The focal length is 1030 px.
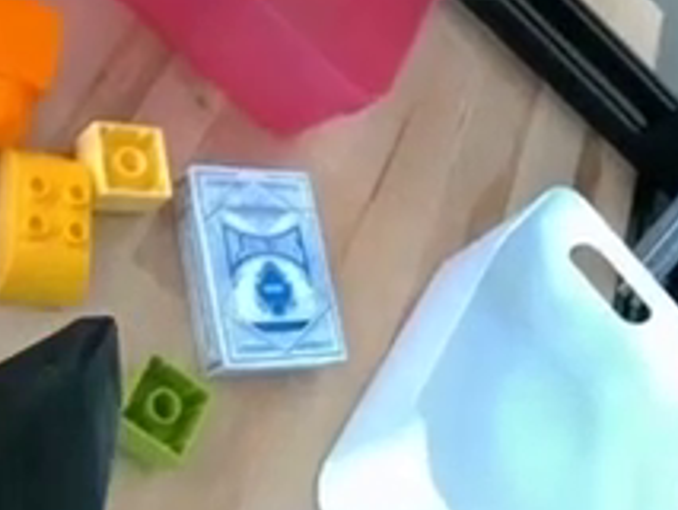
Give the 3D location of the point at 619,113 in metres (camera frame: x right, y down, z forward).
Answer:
(0.190, -0.096, 0.689)

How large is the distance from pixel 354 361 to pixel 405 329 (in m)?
0.035

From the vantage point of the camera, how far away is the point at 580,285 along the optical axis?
21.39 inches

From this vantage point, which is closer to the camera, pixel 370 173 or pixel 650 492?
pixel 650 492

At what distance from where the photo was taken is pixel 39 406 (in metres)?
0.086

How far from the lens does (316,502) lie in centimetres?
45.3

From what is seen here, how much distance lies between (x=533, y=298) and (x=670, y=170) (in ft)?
0.694

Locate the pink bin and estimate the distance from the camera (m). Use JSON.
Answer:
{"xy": [278, 39], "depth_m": 0.452}

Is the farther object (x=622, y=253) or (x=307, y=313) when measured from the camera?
(x=622, y=253)

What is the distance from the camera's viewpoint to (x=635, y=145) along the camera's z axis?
699 millimetres

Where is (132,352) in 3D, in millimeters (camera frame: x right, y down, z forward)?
(-83, 38, 422)

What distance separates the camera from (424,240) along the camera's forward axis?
55.2 centimetres

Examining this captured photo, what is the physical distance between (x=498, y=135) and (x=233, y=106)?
7.67 inches

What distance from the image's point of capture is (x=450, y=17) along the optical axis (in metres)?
0.639

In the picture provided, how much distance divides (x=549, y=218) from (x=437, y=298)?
0.227 ft

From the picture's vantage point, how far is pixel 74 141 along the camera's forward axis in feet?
1.431

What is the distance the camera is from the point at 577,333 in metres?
0.553

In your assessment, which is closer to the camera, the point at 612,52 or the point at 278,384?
the point at 278,384
